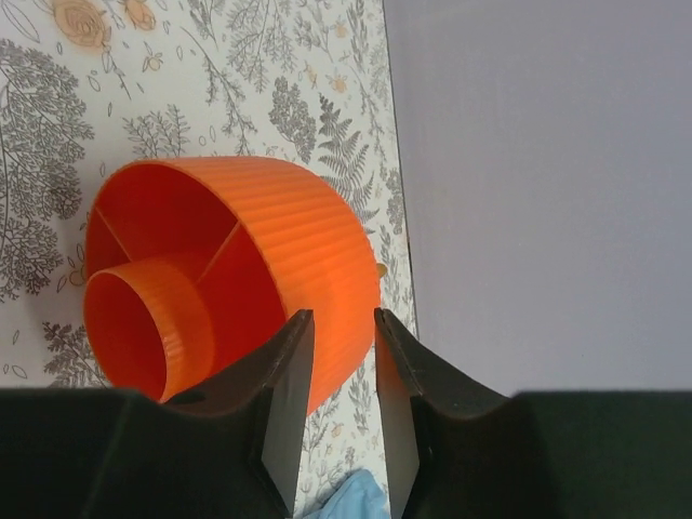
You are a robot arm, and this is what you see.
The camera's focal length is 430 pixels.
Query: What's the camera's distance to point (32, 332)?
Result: 21.9 centimeters
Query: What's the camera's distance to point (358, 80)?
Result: 45.9 centimeters
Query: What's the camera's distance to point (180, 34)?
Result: 28.7 centimeters
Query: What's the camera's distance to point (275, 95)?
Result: 35.9 centimeters
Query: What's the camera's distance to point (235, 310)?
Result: 19.3 centimeters
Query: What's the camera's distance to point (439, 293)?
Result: 57.7 centimeters
